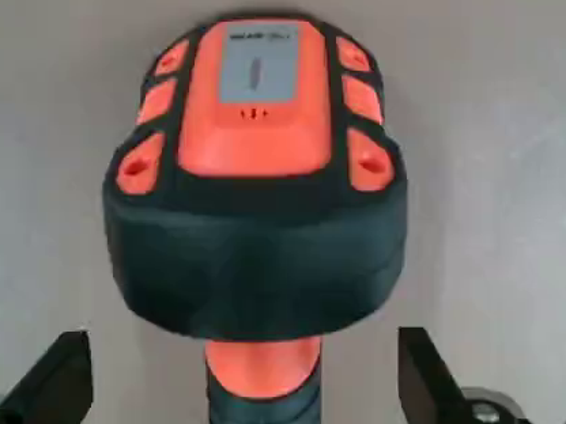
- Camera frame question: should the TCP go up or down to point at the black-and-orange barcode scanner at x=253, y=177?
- Up
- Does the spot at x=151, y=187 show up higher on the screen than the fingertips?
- Yes
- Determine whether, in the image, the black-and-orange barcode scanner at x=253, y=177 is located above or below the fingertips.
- Above
